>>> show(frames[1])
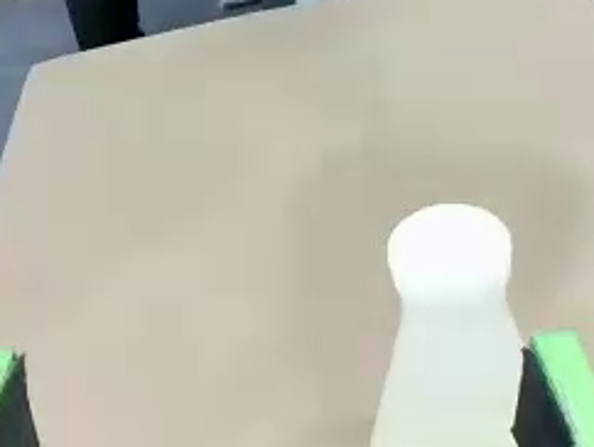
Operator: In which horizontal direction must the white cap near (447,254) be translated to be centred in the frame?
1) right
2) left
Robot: 2) left
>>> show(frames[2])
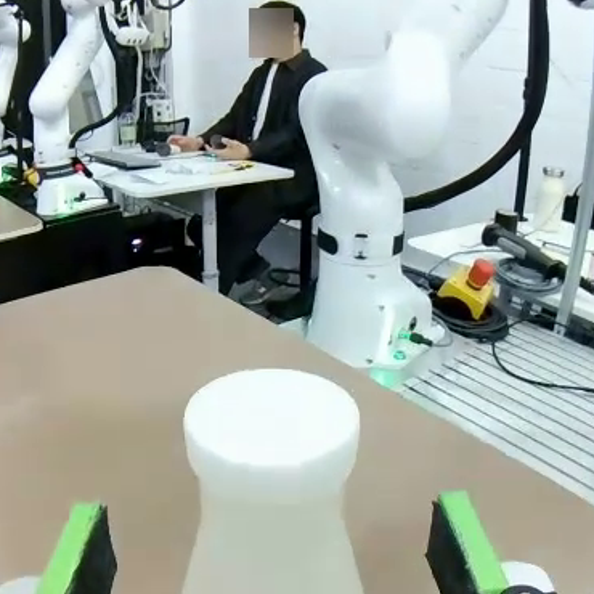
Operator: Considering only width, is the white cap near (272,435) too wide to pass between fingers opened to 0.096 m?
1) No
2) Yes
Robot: 1) No
